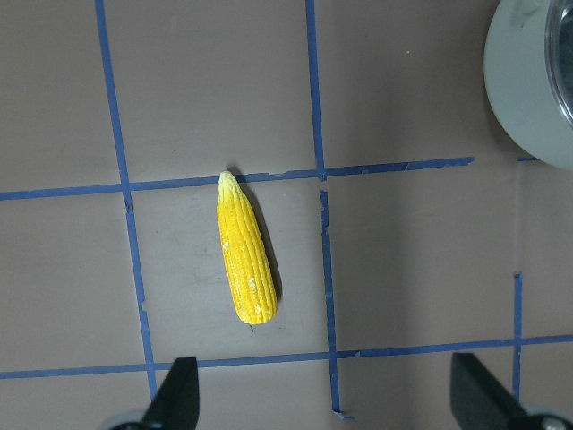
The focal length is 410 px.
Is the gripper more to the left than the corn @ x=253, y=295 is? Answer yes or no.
no
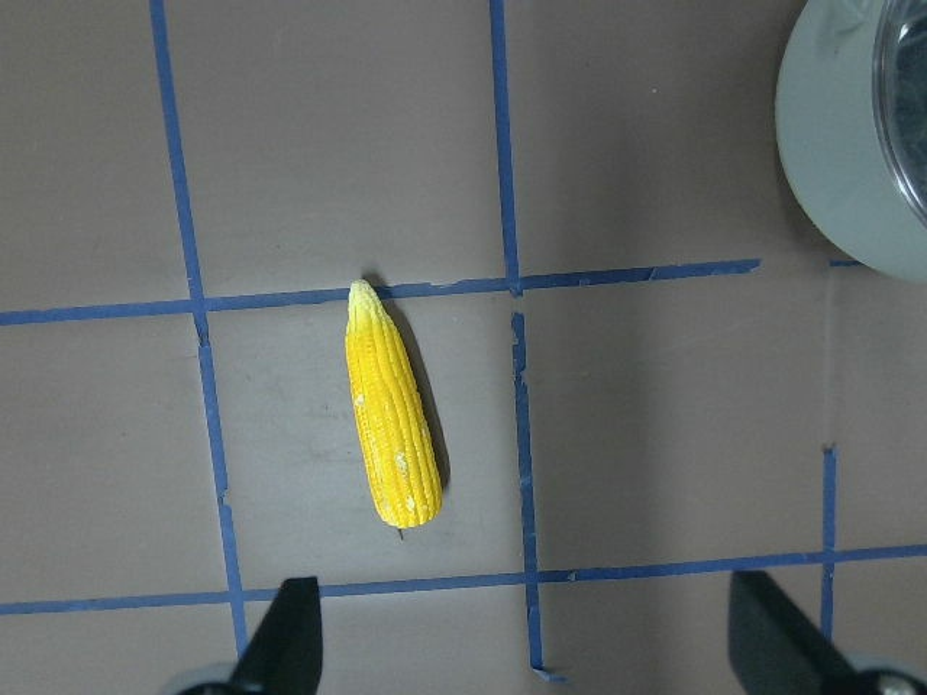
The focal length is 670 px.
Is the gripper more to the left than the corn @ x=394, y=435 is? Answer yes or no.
no
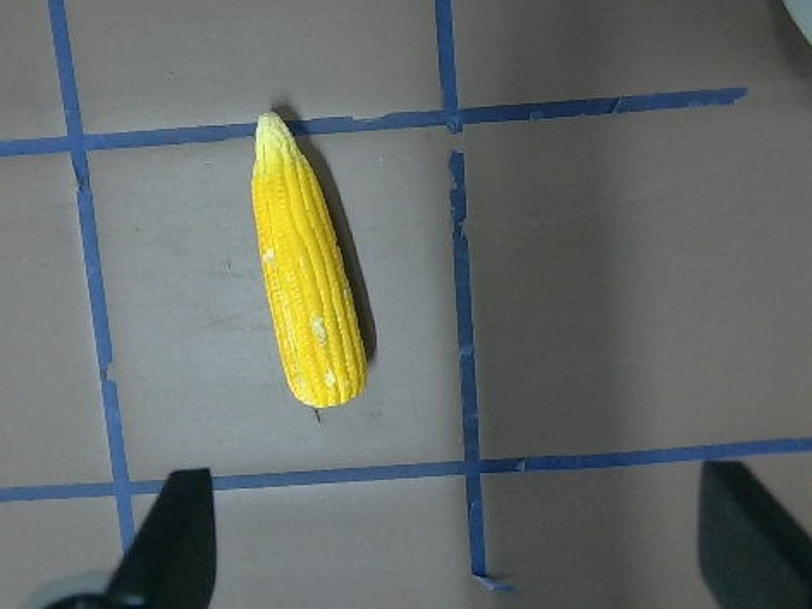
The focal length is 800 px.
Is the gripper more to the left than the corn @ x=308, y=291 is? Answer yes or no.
no
